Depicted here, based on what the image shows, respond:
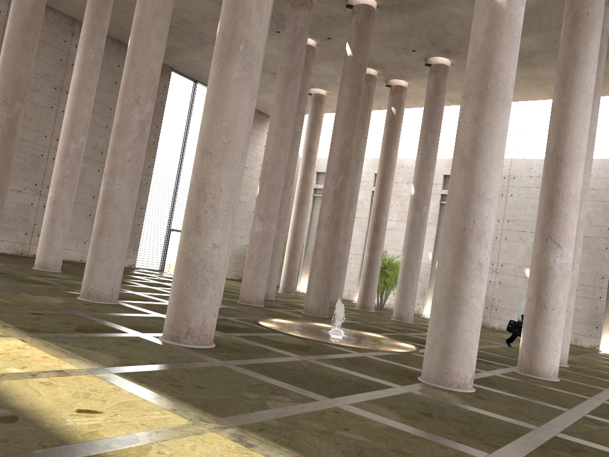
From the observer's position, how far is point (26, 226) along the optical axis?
72.7 feet

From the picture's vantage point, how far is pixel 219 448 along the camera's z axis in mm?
4030

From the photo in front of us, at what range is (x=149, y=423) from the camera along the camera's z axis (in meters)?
4.33

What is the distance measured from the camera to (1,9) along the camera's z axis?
816 inches

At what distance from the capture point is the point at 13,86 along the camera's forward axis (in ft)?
45.8

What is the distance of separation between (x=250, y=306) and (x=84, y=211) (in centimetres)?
1201

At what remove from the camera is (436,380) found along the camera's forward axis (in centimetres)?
807

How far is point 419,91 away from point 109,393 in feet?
74.3

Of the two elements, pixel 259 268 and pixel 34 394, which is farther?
pixel 259 268

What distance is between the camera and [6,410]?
4080mm

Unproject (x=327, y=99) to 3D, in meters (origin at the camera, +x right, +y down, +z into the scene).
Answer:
(1.22, -6.92, 28.22)

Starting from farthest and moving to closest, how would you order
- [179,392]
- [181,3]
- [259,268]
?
1. [181,3]
2. [259,268]
3. [179,392]

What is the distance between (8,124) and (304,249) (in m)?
20.4

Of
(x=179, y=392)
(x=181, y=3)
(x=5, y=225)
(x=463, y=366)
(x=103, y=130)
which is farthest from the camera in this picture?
(x=103, y=130)

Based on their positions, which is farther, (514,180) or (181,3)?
(514,180)

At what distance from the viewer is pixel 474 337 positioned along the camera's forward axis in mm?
8101

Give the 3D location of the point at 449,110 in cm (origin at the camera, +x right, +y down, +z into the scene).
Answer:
(774, -625, 2806)

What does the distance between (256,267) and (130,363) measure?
10.5 meters

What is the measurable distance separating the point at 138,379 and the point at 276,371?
216 centimetres

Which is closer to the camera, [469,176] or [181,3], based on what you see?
[469,176]

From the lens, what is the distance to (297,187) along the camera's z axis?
26728 millimetres

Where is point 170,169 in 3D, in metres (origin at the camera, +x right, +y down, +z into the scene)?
(-7.14, -3.12, 28.06)

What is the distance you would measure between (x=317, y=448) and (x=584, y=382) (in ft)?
30.1
